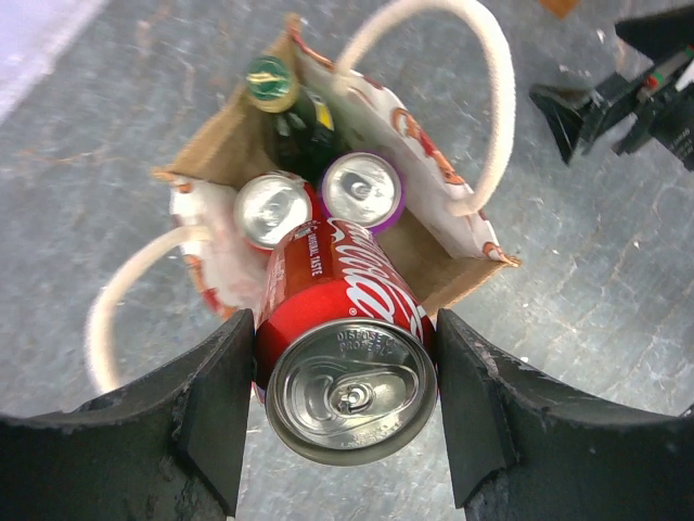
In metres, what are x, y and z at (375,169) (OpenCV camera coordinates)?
(0.016, -0.065, 0.305)

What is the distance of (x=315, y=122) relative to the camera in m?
0.294

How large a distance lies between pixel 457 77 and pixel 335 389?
1.228ft

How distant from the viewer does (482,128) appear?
0.413 m

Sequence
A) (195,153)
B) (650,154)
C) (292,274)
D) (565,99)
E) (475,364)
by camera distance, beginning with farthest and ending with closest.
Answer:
(650,154)
(565,99)
(195,153)
(292,274)
(475,364)

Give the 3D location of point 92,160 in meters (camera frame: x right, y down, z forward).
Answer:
(-0.264, -0.101, 0.424)

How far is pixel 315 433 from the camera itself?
12.8 cm

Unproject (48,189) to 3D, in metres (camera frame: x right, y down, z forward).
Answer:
(-0.311, -0.072, 0.426)

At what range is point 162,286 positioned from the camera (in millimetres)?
427

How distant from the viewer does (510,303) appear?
41.7 centimetres

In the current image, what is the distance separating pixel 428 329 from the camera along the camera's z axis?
0.434 feet

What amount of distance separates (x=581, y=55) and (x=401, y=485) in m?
0.462

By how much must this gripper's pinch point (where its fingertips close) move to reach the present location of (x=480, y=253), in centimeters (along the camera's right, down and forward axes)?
(9.1, -2.4, 14.7)

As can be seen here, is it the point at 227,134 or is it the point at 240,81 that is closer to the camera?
the point at 227,134

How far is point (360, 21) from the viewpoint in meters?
0.413

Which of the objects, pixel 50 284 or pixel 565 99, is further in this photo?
pixel 50 284

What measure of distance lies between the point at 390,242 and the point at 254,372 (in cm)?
30.7

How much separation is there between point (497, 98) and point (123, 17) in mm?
411

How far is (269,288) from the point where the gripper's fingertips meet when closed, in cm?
2.9

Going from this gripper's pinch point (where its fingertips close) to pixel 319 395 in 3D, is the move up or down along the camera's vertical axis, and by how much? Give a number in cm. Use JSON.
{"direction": "down", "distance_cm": 2.1}

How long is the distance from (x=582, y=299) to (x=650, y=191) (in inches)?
4.86

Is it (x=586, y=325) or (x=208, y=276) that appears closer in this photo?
(x=208, y=276)

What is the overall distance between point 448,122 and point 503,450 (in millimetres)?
387

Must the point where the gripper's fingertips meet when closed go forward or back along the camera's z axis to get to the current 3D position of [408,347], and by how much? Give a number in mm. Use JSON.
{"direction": "back", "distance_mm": 25}

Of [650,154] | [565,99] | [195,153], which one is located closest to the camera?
[195,153]

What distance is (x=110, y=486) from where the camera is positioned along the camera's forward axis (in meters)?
0.056

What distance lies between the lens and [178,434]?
0.071 meters
